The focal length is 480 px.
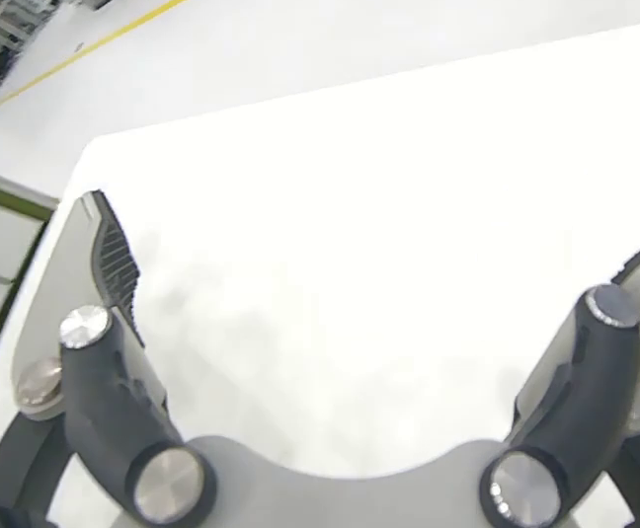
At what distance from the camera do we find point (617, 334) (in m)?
0.07

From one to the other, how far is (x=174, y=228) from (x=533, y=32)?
85.4cm

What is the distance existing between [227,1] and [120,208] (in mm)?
1633

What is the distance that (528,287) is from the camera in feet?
0.80

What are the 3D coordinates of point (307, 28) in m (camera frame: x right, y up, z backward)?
(-0.053, 0.775, -1.452)

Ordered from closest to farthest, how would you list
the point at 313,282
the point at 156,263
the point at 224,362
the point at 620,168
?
the point at 620,168 → the point at 313,282 → the point at 224,362 → the point at 156,263

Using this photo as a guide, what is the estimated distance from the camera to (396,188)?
32.6 cm

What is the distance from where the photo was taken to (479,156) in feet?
0.92

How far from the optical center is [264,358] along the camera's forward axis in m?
0.38

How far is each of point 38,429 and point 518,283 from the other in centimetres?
22.1

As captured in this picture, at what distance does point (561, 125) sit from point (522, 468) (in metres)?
0.24

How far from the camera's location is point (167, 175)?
0.58 m

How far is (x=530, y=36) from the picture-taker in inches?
35.46

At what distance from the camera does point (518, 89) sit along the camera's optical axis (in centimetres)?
27.0

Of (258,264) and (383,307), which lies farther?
(258,264)

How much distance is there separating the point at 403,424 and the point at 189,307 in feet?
0.84

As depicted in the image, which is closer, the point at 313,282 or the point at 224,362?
the point at 313,282

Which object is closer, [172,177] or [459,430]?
[459,430]

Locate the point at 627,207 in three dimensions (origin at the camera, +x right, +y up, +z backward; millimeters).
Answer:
(150, 25, -213)

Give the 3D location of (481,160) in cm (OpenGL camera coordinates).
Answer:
(10.0, 6.3, -28.0)

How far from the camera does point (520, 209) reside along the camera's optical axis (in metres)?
0.25

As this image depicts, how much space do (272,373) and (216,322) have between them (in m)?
0.09

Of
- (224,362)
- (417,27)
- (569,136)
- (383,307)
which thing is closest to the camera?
(569,136)
